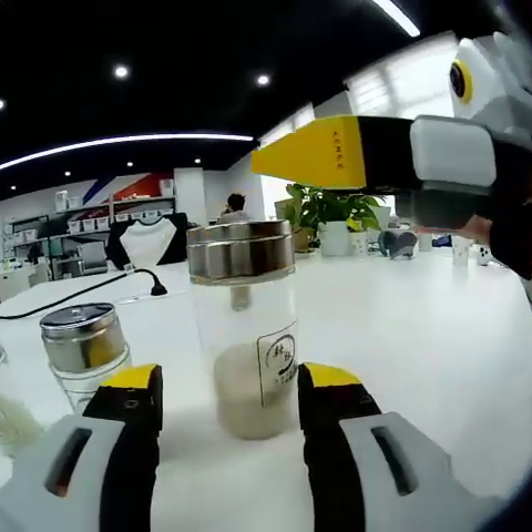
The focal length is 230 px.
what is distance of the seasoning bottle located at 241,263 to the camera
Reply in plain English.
About 10 cm from the camera.
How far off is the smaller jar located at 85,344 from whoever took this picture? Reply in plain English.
The smaller jar located at 85,344 sits about 8 cm away.
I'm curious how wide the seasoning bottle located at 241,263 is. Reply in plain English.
About 5 cm across.
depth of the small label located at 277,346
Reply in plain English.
10 cm.
